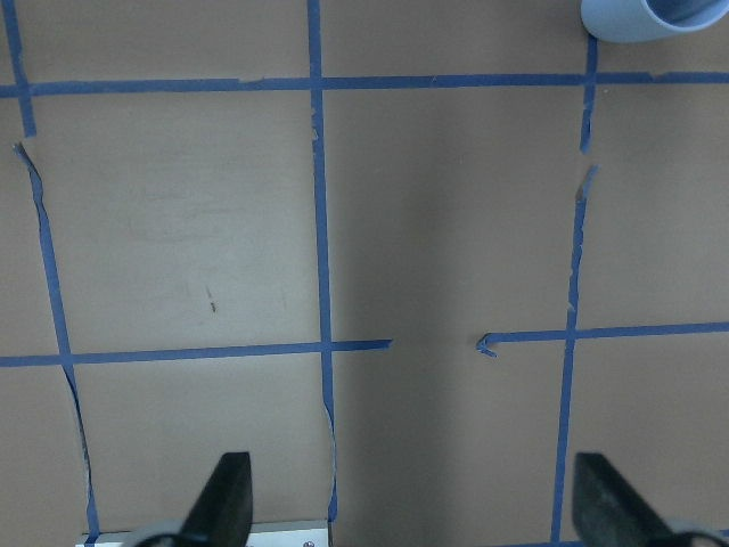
* **the cup at <633, 19> left/right of gripper:** right
* **tool tip to the cup at <633, 19> along axis:** 244 mm
* **Tool tip up/down in camera frame to the cup at <633, 19>:** up
